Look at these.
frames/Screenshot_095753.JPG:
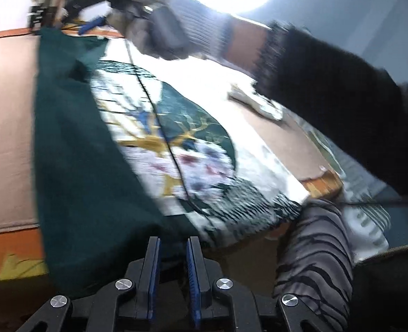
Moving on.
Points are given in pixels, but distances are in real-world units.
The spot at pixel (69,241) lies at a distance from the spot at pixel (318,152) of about 73 centimetres.
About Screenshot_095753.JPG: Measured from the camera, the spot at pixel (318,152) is 65 centimetres away.
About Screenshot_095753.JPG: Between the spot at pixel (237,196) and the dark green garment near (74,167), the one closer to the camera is the dark green garment near (74,167).
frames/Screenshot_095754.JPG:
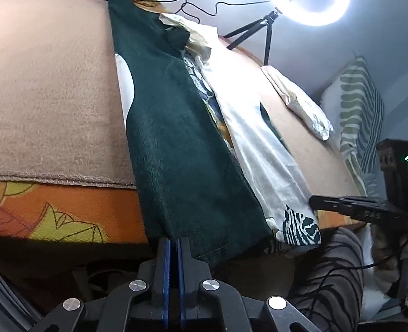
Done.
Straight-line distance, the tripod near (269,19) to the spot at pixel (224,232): 60 centimetres.
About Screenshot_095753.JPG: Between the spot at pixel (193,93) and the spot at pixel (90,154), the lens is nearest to the spot at pixel (90,154).
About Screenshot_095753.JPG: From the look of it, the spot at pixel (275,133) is 51 centimetres from the camera.
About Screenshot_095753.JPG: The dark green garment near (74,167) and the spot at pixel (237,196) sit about 18 centimetres from each other.
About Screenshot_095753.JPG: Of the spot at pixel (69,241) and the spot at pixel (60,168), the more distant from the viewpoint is the spot at pixel (60,168).
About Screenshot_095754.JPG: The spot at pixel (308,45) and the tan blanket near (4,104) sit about 92 centimetres from each other.
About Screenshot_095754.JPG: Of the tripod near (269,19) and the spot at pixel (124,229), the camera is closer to the spot at pixel (124,229).
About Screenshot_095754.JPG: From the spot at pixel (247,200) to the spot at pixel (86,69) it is 20 centimetres.
